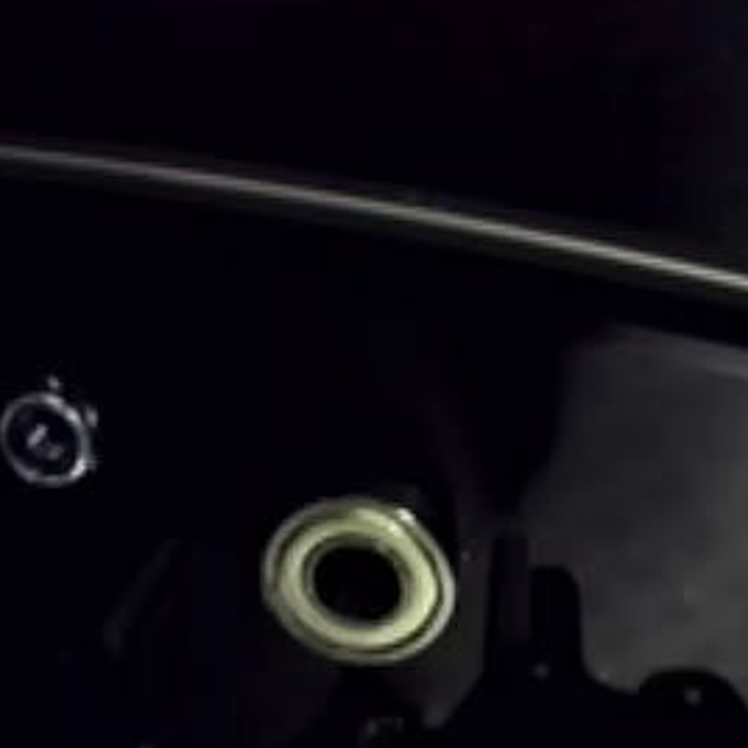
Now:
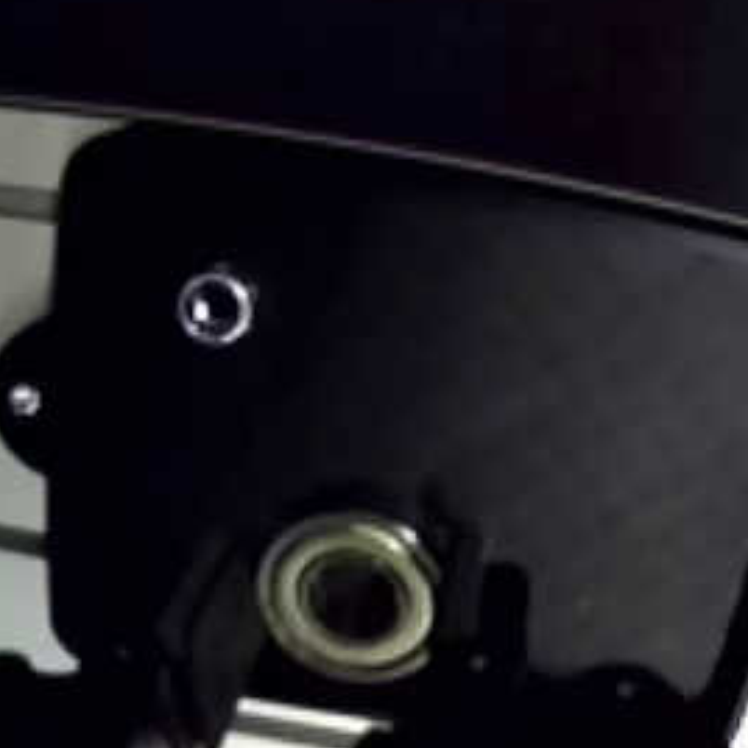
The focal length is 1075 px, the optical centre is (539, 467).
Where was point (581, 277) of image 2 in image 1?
[557, 395]
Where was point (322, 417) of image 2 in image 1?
[203, 569]
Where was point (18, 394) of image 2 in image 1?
out of view
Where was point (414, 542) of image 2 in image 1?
moved
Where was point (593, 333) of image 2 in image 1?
[574, 472]
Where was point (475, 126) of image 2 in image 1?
[505, 73]
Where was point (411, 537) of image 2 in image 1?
moved
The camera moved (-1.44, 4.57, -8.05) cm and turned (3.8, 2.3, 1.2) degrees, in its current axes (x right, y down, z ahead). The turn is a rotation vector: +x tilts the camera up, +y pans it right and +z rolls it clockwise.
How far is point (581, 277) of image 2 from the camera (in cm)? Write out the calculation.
In image 1: (557, 395)
Lens distortion: small
Without the rotation = (557, 395) rotated by (-3.8, -2.3, -1.2) degrees = (513, 466)
Shift in y = 466 - 277 = 189 px
Pixels from centre = 466 - 467 = -1 px
Depth = (focal length * move down - pixels from centre * move ahead) / shift = (1075 * 4.57 - (-1) * (-8.05)) / 189 = (4912.75 - 8.05) / 189 = 4904.7 / 189 = 26.0 cm
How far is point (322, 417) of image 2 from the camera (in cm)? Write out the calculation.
In image 1: (203, 569)
Lens distortion: too large to triangulate
Estimated depth ~ 26.8 cm
